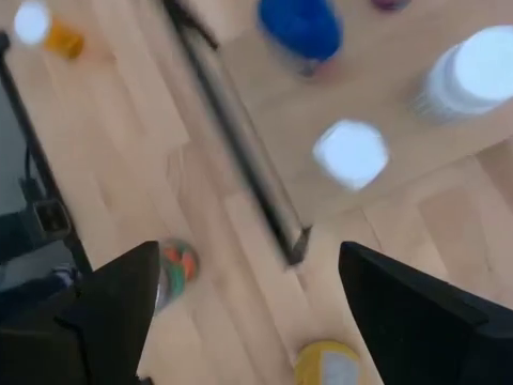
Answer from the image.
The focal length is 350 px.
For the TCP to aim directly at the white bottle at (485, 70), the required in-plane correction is 6 inches right and 2 inches up.
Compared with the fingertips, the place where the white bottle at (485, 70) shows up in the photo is higher.
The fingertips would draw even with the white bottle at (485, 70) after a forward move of 5 inches.
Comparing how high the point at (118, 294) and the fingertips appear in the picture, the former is lower.
